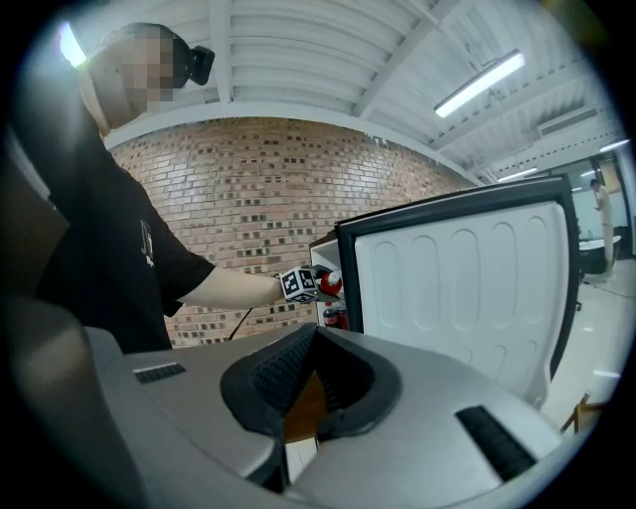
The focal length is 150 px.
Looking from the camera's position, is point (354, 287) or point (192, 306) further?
point (192, 306)

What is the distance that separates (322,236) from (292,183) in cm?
49.4

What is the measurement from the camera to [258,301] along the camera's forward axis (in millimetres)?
381

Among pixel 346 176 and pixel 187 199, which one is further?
pixel 346 176

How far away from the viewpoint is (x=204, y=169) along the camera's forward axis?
944 mm

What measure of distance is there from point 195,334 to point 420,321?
51.23 inches

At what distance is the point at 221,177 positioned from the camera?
0.986 meters

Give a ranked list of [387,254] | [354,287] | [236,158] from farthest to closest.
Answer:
[236,158] → [354,287] → [387,254]

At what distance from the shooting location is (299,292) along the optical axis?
365mm

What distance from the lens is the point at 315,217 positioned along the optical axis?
46.67 inches

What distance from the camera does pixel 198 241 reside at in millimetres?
915

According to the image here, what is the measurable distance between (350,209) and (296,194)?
19.02 inches

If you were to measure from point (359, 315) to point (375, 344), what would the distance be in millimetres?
205

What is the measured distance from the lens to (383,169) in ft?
4.757

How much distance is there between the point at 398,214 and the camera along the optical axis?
0.211 m

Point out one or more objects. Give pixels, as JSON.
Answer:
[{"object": "open door", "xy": [468, 287]}]

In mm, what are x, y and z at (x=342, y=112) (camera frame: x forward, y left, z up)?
(1390, -324, 1605)

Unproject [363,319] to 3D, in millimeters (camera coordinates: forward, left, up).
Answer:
(253, -89, -131)
